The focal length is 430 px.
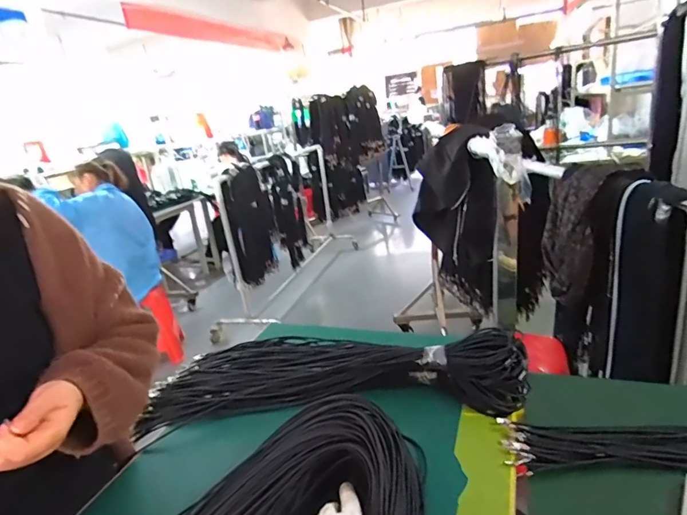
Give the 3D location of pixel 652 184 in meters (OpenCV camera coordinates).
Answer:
(0.727, -0.172, 1.013)

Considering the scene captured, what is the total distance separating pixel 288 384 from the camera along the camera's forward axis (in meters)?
0.81

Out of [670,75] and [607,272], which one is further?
[670,75]

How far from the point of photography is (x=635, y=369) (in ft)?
3.48

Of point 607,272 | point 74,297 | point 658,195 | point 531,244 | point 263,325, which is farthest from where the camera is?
point 263,325

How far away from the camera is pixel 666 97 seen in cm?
156.8

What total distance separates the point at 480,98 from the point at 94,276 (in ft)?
7.60

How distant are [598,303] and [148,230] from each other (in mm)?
2167

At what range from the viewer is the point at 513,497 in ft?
1.84

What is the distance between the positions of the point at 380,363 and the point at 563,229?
768 millimetres

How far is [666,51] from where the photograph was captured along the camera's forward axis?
5.064 ft

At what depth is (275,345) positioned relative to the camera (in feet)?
3.08

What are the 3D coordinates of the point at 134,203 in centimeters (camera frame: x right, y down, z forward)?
(-112.8, -28.9, 232.5)

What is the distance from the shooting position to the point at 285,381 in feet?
2.68

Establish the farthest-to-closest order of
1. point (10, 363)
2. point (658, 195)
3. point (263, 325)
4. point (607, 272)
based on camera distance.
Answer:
point (263, 325)
point (607, 272)
point (658, 195)
point (10, 363)

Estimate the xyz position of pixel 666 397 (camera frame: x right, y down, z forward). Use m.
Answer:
(0.535, 0.233, 0.712)

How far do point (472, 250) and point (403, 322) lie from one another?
1.21 meters

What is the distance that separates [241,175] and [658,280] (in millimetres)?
1944

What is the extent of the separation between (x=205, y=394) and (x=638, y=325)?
3.303ft

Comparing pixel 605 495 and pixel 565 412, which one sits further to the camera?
pixel 565 412

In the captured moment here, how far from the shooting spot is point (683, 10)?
1436mm

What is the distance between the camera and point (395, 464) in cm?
54.2

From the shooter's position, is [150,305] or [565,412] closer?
[565,412]
